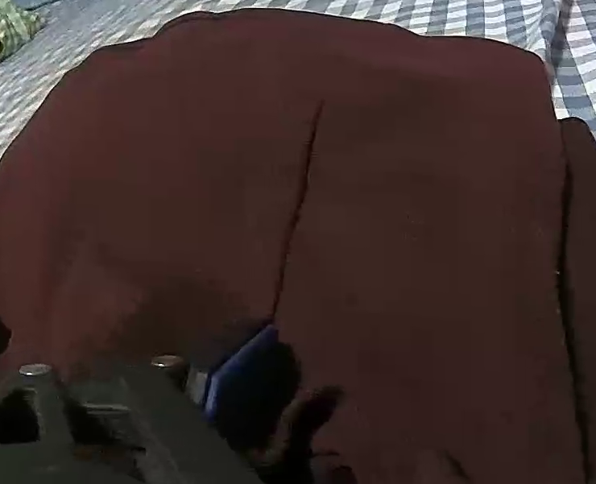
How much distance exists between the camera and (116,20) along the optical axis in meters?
0.923

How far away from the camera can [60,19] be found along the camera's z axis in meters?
1.235

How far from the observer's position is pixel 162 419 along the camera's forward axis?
0.266ft

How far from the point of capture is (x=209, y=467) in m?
0.069

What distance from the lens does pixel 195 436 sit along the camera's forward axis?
0.076m

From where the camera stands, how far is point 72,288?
0.212 metres

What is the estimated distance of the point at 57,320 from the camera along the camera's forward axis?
20.5 cm
